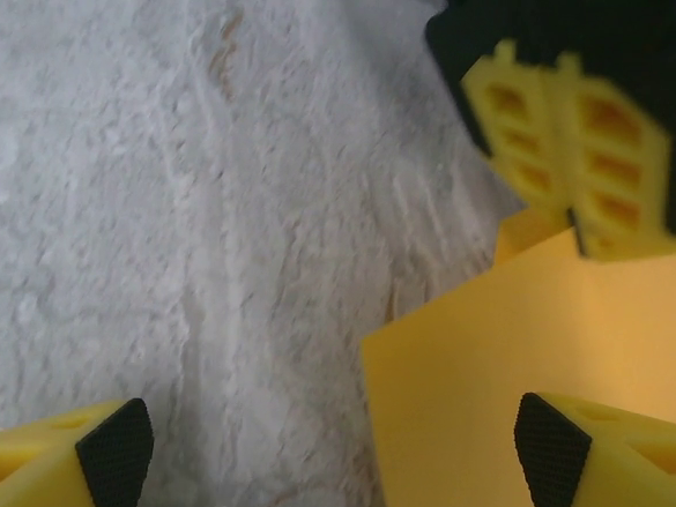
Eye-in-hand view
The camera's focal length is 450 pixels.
Operator: Give me the depth of point x=370, y=246.
(A) 1.7 cm
(B) 3.4 cm
(C) 6.8 cm
(D) 13.9 cm
Robot: (D) 13.9 cm
Operator: Calculate the distance from point x=621, y=125 to point x=0, y=418.
(A) 9.4 cm
(B) 13.2 cm
(C) 6.7 cm
(D) 4.8 cm
Robot: (B) 13.2 cm
Operator: Estimate the distance that separates point x=56, y=330 and point x=281, y=112.
(A) 13.6 cm
(B) 8.7 cm
(C) 5.6 cm
Robot: (B) 8.7 cm
Operator: Let me know the depth of point x=550, y=207.
(A) 5.4 cm
(B) 10.6 cm
Robot: (B) 10.6 cm
Operator: Compare the depth of point x=0, y=418 and point x=281, y=112. Which is farther?
(A) point x=281, y=112
(B) point x=0, y=418
Robot: (A) point x=281, y=112
Operator: What's the depth to point x=621, y=125?
(A) 22.4 cm
(B) 7.0 cm
(C) 12.5 cm
(D) 40.1 cm
Robot: (B) 7.0 cm
Operator: Say how far point x=550, y=207 is from point x=111, y=411.
(A) 5.7 cm
(B) 10.3 cm
Robot: (B) 10.3 cm
Operator: What's the distance to point x=56, y=330 from the camera position?
(A) 16.1 cm
(B) 4.3 cm
(C) 6.7 cm
(D) 10.4 cm
Robot: (D) 10.4 cm
